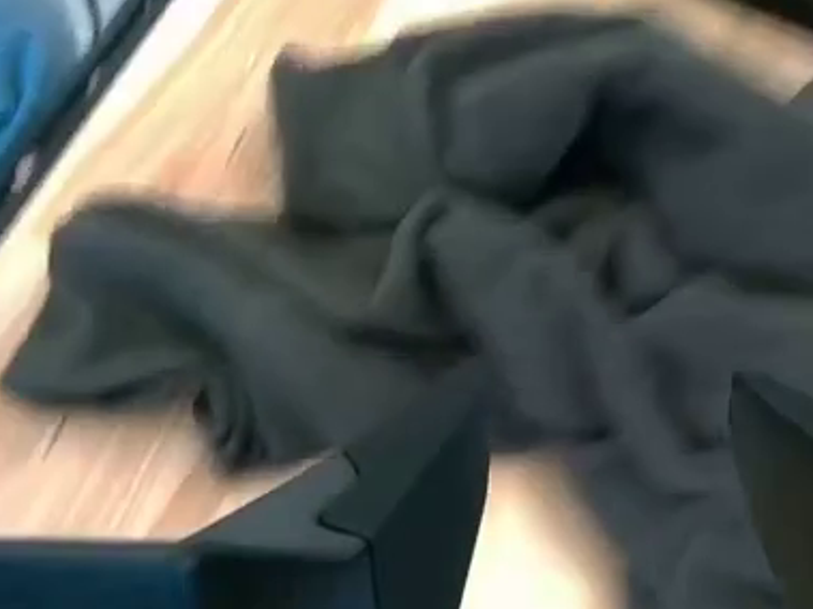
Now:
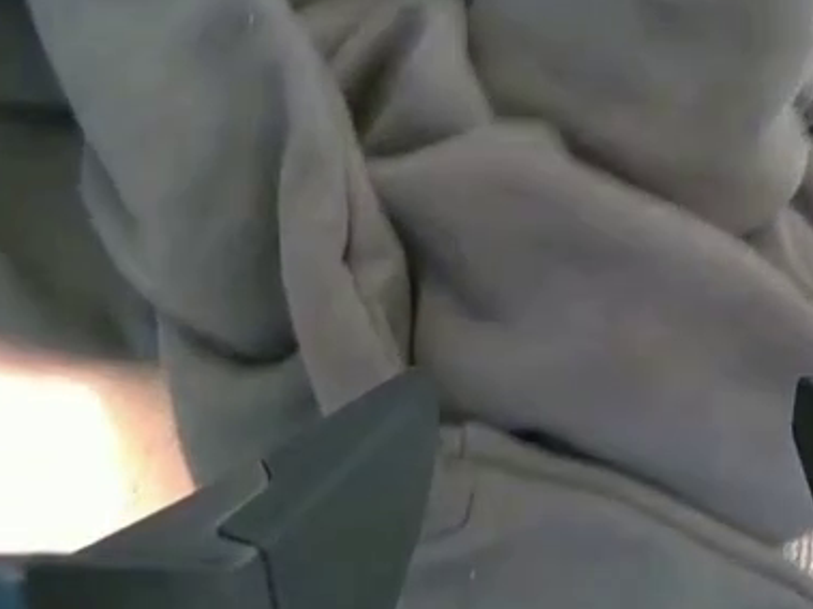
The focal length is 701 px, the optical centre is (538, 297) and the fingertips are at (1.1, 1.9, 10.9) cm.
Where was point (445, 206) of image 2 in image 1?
[670, 339]
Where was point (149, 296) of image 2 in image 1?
[535, 420]
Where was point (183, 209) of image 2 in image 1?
[546, 377]
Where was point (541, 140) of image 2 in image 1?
[712, 285]
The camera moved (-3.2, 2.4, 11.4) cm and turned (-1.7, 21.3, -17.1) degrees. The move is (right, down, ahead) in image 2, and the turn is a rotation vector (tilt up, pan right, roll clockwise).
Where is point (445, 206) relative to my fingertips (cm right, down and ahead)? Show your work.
Same point in image 1: (670, 339)
Lens distortion: small
With the camera's turn undone = (670, 339) rotated by (1.7, -21.3, 17.1) degrees = (395, 316)
Shift in y = 316 - 206 = 110 px
Pixels from centre = 316 - 297 = 19 px
Depth = (focal length × move down - pixels from centre × move ahead) / shift = (701 × 2.4 - 19 × 11.4) / 110 = (1682.4 - 216.6) / 110 = 1465.8 / 110 = 13.3 cm
Right of the camera = (x - centre x) × depth / focal length = (445 - 538) × 13.3 / 701 = -1.8 cm
Down from the camera = (y - centre y) × depth / focal length = (206 - 297) × 13.3 / 701 = -1.7 cm
From the fingertips = (right, down, depth) - fingertips = (-1.8, -1.7, 13.3) - (1.1, 1.9, 10.9) = (-2.9, -3.6, 2.4) cm
Between the fingers? no
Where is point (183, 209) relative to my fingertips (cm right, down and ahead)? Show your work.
Same point in image 1: (546, 377)
Lens distortion: small
With the camera's turn undone = (546, 377) rotated by (1.7, -21.3, 17.1) degrees = (255, 319)
Shift in y = 319 - 209 = 110 px
Pixels from centre = 319 - 297 = 22 px
Depth = (focal length × move down - pixels from centre × move ahead) / shift = (701 × 2.4 - 22 × 11.4) / 110 = (1682.4 - 250.8) / 110 = 1431.6 / 110 = 13.0 cm
Right of the camera = (x - centre x) × depth / focal length = (183 - 538) × 13.0 / 701 = -6.6 cm
Down from the camera = (y - centre y) × depth / focal length = (209 - 297) × 13.0 / 701 = -1.6 cm
From the fingertips = (right, down, depth) - fingertips = (-6.6, -1.6, 13.0) - (1.1, 1.9, 10.9) = (-7.7, -3.5, 2.1) cm
Between the fingers? no
